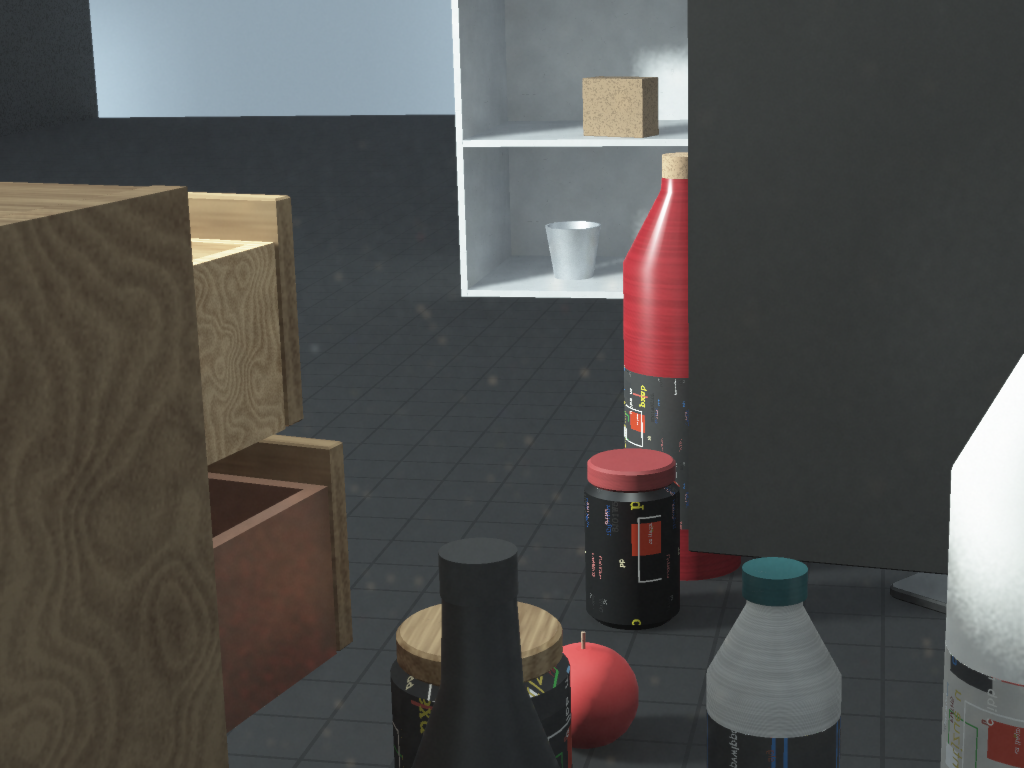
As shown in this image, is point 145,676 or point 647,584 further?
point 647,584

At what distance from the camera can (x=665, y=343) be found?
48.06 inches

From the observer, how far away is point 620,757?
981 mm

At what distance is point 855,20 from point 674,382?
442 mm

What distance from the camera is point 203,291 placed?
2.226 ft

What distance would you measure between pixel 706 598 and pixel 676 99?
4.785 ft

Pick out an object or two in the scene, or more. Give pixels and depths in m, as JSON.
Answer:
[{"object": "jar", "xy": [632, 538], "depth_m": 1.147}]

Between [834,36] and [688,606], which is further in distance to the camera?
[688,606]

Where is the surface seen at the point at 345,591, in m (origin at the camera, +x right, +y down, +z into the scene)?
(-0.078, 0.098, 0.798)

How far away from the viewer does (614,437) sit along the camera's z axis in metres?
1.65

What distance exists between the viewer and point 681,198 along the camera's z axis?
1.22m

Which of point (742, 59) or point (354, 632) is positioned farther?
point (354, 632)

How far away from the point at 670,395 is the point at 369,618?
269 millimetres

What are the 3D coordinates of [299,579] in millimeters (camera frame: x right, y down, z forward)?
(-96, 88, 763)

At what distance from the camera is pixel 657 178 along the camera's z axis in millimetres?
2590

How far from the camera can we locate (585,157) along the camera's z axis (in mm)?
2606

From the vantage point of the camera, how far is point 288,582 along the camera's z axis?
755 millimetres

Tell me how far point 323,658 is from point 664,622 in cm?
43.2
